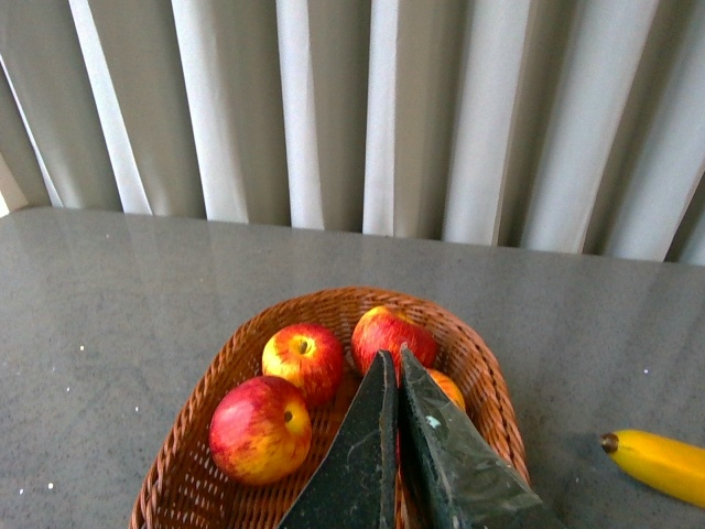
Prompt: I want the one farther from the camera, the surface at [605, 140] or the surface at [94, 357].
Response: The surface at [605, 140]

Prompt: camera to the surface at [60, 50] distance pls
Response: 25.4in

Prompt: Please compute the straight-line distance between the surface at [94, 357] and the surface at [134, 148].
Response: 14.3in

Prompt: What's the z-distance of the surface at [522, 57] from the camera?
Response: 21.2in

